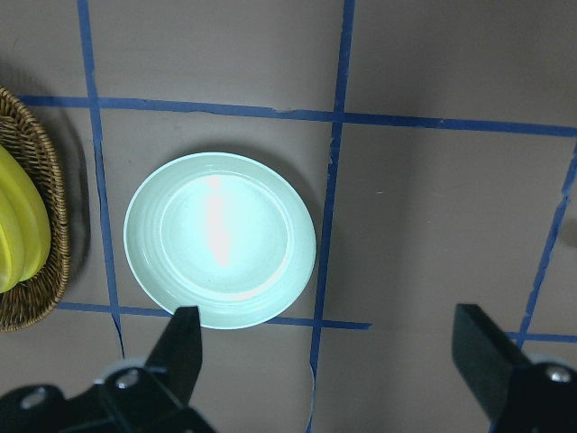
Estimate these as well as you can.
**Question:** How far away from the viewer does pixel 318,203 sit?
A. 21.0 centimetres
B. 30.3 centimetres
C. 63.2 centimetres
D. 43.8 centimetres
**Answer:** D

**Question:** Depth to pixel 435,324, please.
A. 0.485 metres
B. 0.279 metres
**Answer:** A

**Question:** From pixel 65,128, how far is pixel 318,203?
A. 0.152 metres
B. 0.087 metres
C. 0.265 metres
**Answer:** C

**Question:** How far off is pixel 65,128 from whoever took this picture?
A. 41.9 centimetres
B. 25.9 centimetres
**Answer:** A

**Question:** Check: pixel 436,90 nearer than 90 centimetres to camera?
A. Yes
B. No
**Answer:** A

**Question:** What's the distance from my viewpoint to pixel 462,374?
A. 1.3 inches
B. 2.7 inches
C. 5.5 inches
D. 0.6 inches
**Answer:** C

